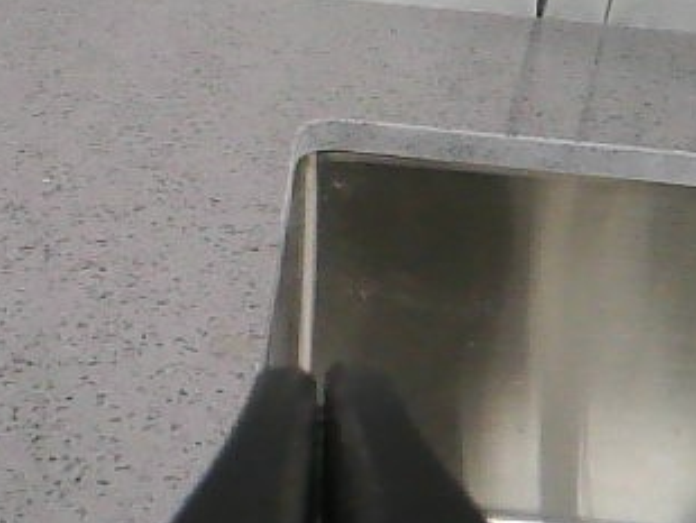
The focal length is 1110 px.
[request] Say how far the point at (409, 351) is from the point at (614, 142). Answer in centimeters. Tell me briefly.
[reply] Looks like 12.9 centimetres.
[request] What is the Euclidean distance between the point at (254, 261) and the point at (654, 23) (centimeters)? Tell me briefly.
[reply] Just about 36.0 centimetres.
[request] For this image, is the point at (598, 162) less than 70 centimetres away from the camera? Return a boolean.
[reply] True
[request] please estimate depth for the point at (654, 23)
Answer in centimeters. Answer in a sentence.
[reply] It's about 62.7 centimetres away.
